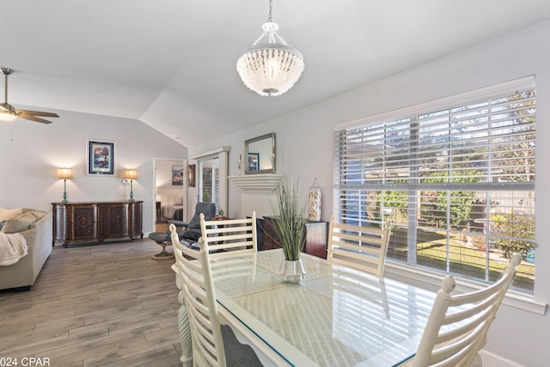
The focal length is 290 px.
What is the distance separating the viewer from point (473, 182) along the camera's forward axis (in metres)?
2.15

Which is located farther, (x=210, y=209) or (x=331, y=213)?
(x=210, y=209)

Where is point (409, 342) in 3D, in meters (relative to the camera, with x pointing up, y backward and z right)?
(-0.55, -1.00, 0.47)

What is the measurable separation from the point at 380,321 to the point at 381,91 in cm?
222

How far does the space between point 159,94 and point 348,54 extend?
11.7ft

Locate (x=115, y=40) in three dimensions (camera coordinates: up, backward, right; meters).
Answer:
(1.49, -3.05, -1.66)

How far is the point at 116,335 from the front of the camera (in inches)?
93.9

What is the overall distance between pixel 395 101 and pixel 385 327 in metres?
2.11

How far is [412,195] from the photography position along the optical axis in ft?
8.35

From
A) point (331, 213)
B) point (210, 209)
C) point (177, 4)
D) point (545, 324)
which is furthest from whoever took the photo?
point (210, 209)

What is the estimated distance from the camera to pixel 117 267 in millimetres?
4381

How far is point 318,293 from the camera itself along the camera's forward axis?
144 cm

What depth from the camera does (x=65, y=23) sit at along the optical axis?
2.73m

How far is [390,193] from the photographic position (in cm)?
274

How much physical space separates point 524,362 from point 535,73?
5.99 ft

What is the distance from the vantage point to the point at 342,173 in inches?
126

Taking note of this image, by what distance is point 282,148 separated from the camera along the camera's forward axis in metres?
4.10

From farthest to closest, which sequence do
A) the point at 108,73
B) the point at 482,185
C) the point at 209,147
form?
the point at 209,147
the point at 108,73
the point at 482,185

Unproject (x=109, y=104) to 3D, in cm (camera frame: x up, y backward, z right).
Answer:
(151, -560, -318)

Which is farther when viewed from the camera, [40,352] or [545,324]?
[40,352]

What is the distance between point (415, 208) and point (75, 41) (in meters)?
3.77

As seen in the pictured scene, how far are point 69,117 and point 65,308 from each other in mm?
4689

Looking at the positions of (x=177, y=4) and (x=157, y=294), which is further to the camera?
(x=157, y=294)
